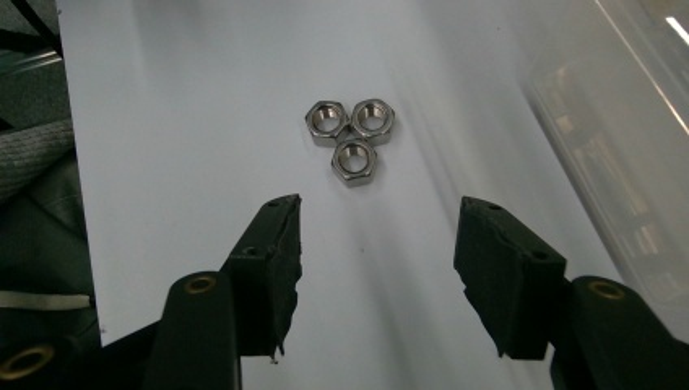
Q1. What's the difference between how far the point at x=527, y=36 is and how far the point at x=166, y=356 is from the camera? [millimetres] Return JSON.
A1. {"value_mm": 149}

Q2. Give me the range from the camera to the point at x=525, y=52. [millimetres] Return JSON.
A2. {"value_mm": 197}

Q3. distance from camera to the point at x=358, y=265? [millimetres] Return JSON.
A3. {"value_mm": 171}

